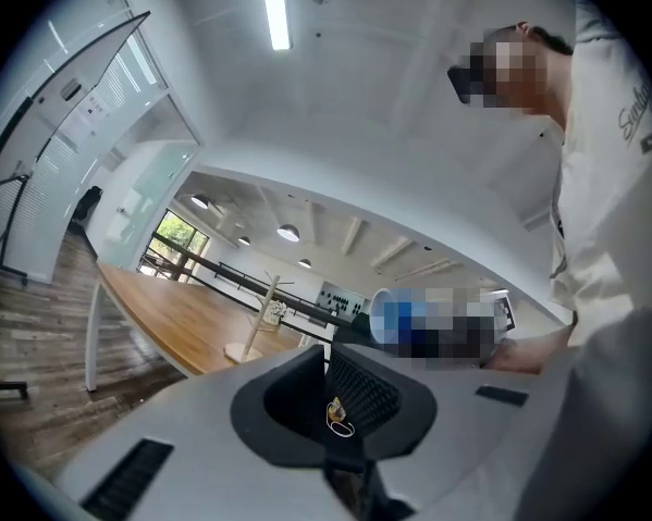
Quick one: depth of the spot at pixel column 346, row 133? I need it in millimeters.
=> ~2079 mm
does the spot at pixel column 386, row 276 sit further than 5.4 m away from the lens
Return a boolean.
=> true
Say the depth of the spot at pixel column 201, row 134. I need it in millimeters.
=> ~1669 mm
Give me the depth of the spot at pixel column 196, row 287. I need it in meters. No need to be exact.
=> ~1.11 m
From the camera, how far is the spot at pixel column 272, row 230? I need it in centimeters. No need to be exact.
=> ~725 cm
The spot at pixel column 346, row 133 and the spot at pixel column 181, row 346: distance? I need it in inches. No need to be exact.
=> ~113 in
